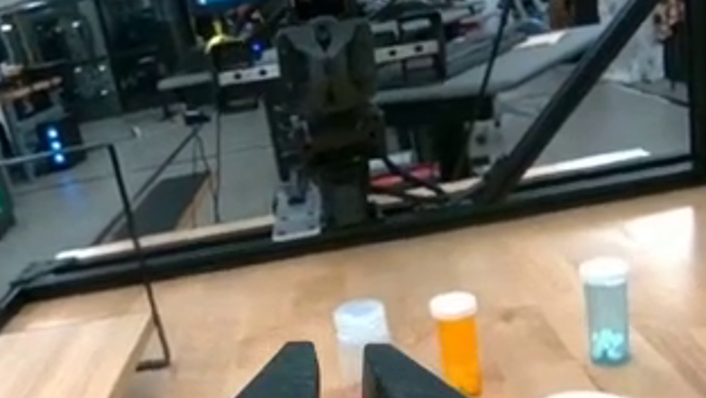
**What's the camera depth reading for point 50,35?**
Somewhere near 477.0 centimetres.

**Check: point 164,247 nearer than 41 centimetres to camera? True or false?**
False.

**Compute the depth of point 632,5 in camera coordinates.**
Around 71.5 centimetres.

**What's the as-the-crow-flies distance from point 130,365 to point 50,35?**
483.9 centimetres

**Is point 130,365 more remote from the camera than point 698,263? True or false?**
False.

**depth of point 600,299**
Looks like 45.6 centimetres.

